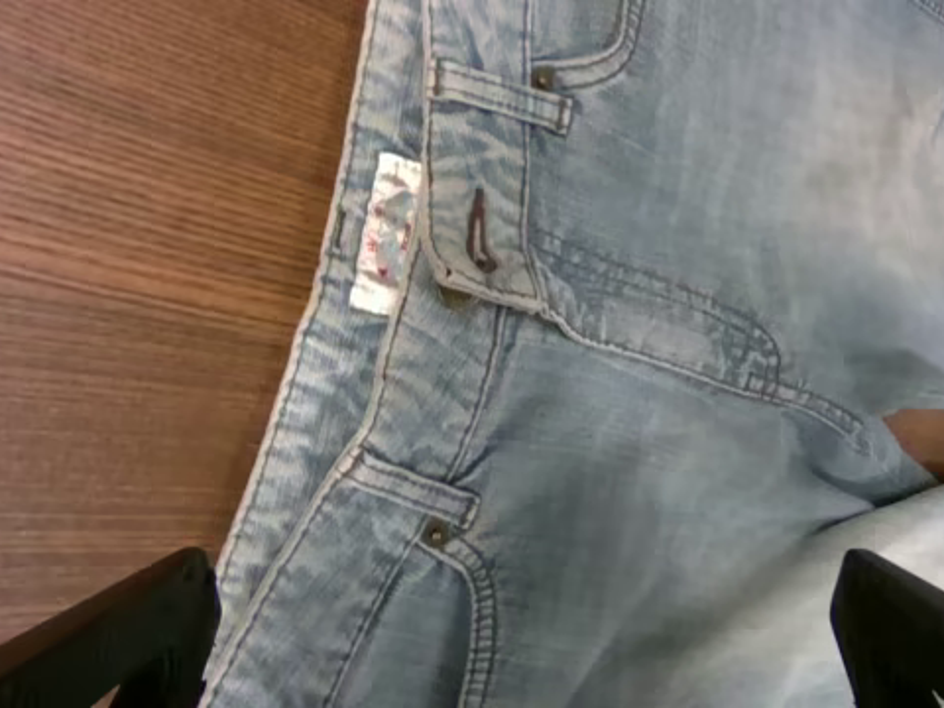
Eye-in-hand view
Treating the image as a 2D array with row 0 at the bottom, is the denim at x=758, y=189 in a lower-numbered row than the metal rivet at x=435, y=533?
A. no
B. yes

A

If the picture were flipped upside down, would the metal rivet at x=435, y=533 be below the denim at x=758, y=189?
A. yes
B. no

B

